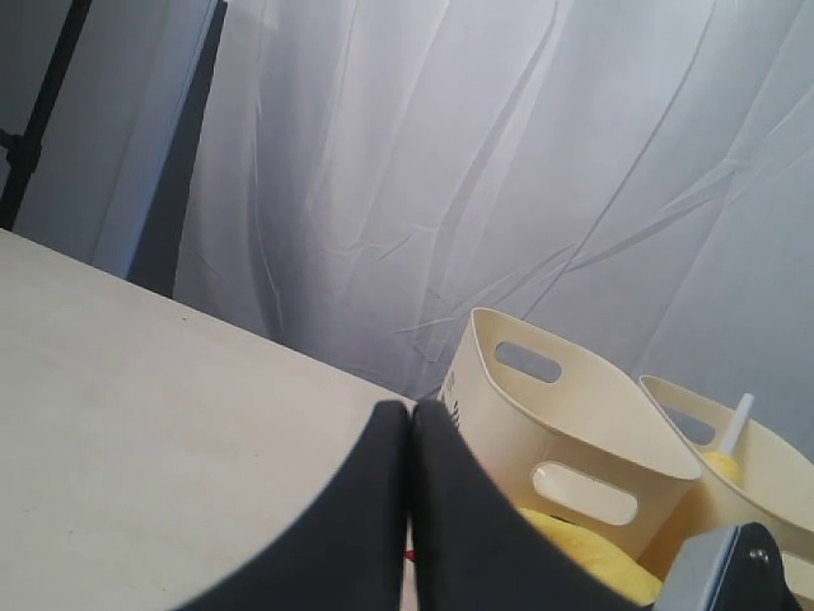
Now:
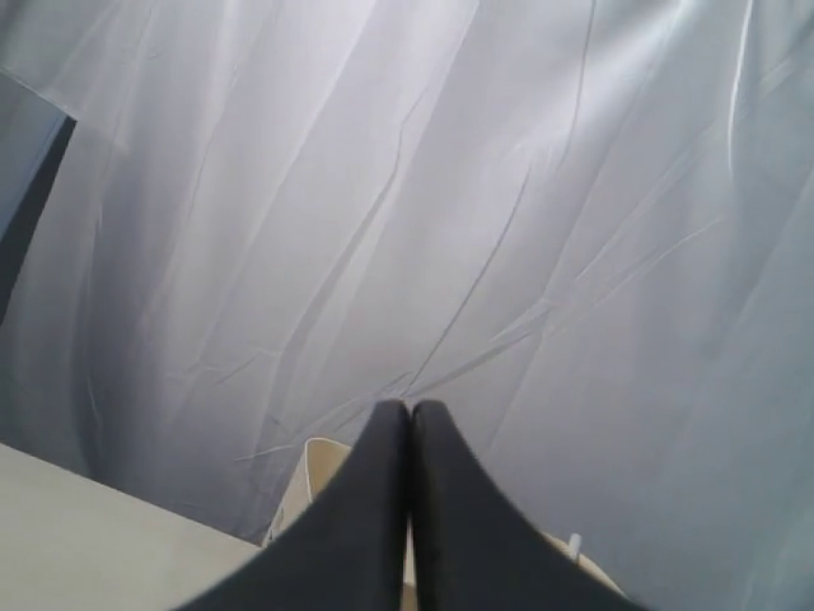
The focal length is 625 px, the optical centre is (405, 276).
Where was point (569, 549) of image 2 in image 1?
[751, 423]
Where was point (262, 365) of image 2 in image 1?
[420, 241]
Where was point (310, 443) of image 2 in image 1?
[476, 314]
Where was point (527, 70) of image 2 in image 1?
out of view
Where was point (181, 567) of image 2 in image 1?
[363, 422]
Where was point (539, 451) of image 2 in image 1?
[717, 325]
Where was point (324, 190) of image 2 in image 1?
[477, 52]
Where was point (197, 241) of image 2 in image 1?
[351, 118]
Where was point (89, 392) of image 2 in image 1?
[266, 269]
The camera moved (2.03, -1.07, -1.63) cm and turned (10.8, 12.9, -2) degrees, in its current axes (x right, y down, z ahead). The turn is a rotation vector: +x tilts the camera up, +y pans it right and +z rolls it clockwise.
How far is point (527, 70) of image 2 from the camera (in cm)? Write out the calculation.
Same point in image 1: out of view, so can't triangulate
Depth by eye ≈ 83.0 cm
